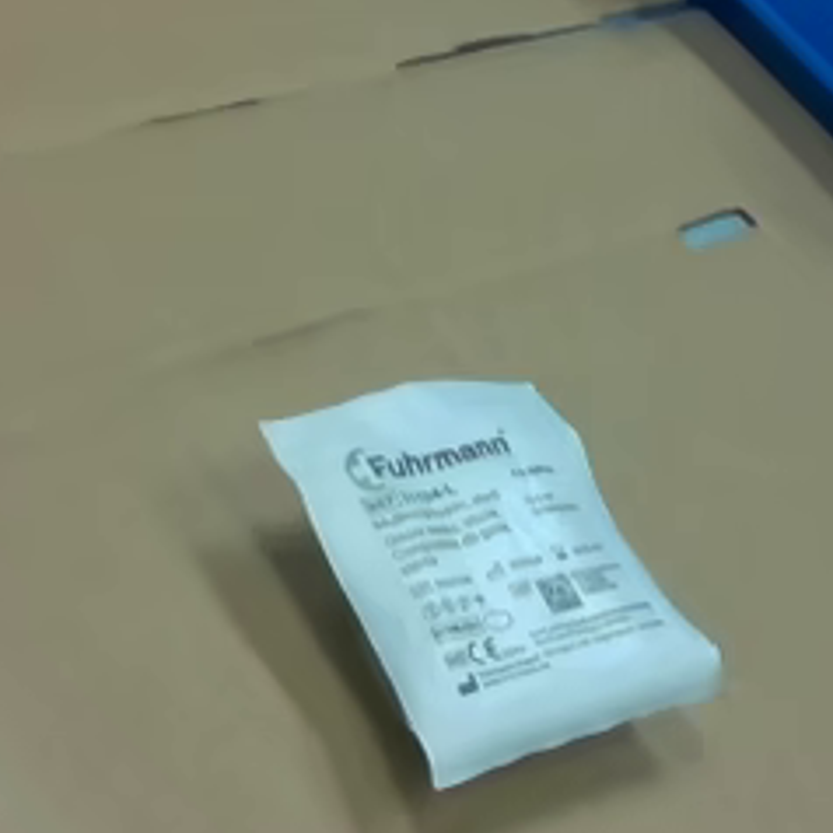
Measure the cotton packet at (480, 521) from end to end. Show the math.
Physical span ~ 8.6 cm
Endpoints: (413, 382), (585, 738)
Apparent span = sqrt((585 - 413)**2 + (738 - 382)**2) = 395 px
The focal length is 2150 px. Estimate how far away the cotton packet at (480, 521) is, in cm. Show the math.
Distance = focal length * physical span / apparent span = 2150 * 8.6 / 395 = 46.8 cm
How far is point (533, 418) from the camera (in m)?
0.47
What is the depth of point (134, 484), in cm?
45.9
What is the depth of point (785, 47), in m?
0.64
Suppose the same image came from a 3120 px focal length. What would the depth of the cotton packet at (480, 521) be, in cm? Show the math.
Distance = focal length * physical span / apparent span = 3120 * 8.6 / 395 = 67.9 cm
